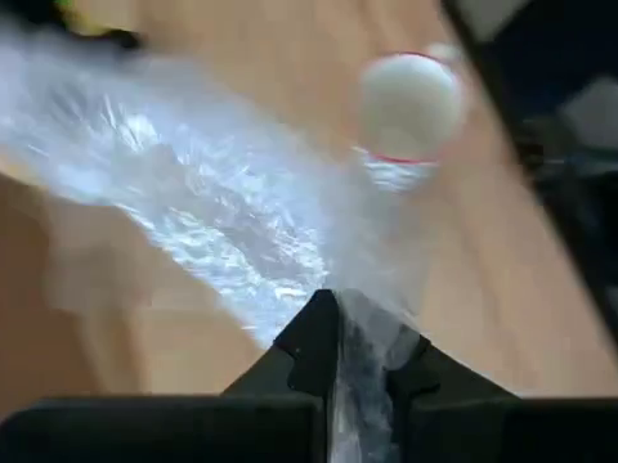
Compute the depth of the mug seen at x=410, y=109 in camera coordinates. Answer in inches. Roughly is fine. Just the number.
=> 16
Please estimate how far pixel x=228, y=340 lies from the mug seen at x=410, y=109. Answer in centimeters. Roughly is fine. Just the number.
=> 27
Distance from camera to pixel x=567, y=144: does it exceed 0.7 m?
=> no
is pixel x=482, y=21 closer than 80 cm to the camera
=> yes
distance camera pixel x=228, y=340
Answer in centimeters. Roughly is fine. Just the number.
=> 37
